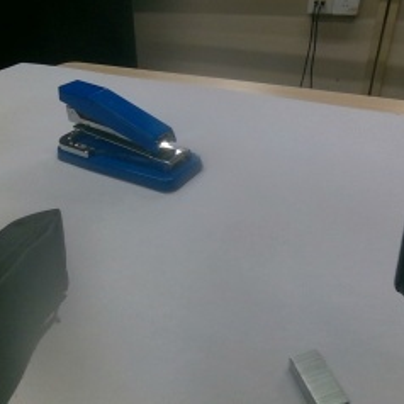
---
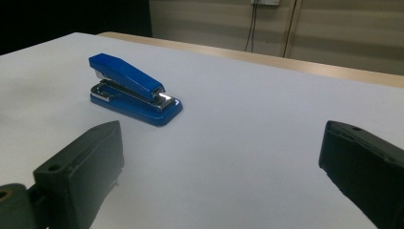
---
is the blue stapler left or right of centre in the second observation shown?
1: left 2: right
1: left

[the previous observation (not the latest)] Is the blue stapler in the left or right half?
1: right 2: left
2: left

